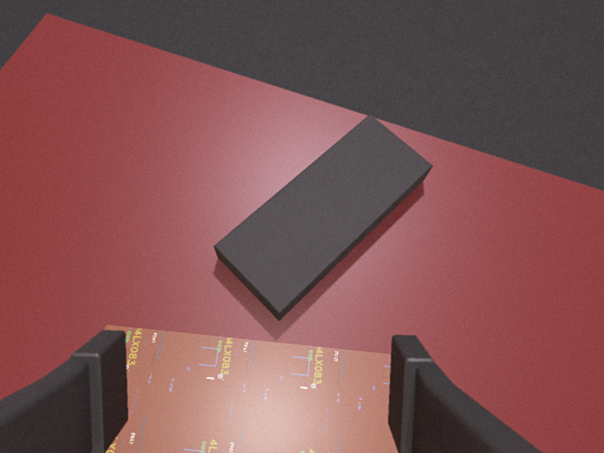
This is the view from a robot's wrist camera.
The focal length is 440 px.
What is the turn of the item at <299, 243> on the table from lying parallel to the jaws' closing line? 46 degrees
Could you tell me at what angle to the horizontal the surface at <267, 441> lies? 0 degrees
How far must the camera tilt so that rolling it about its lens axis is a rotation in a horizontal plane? 23 degrees
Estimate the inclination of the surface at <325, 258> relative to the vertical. 90 degrees
